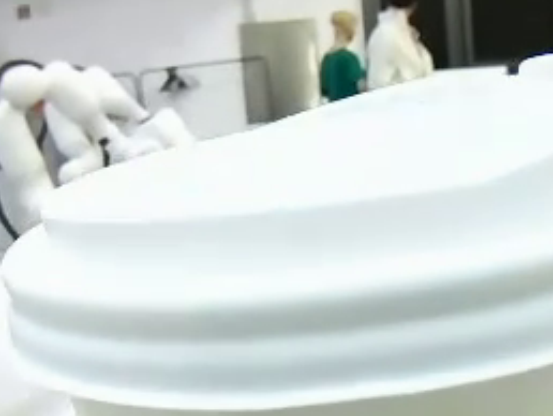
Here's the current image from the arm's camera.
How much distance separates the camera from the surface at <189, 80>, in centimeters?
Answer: 603.2
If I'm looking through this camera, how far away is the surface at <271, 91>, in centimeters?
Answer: 597.2
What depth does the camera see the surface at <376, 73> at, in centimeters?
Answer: 409.4
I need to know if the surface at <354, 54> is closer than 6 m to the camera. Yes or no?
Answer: Yes.
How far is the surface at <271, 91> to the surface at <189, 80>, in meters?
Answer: 0.641
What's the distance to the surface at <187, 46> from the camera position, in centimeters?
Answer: 602.2
